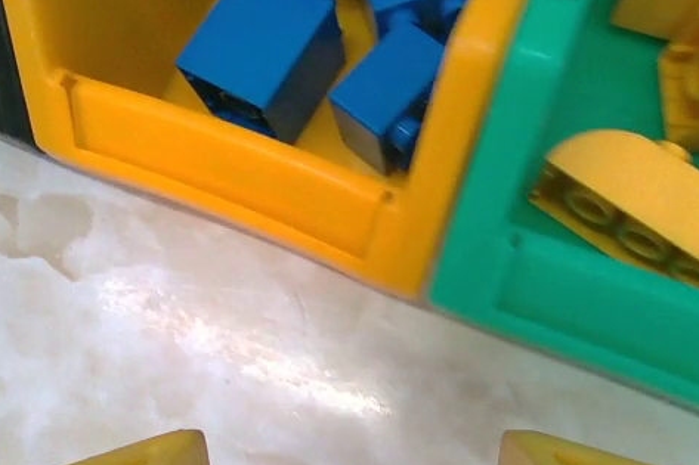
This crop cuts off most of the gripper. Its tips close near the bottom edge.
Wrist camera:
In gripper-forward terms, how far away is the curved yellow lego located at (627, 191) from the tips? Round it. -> 6 cm
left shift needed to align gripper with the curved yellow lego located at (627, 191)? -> no
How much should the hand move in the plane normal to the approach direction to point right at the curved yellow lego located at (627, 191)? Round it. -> right 7 cm, up 2 cm
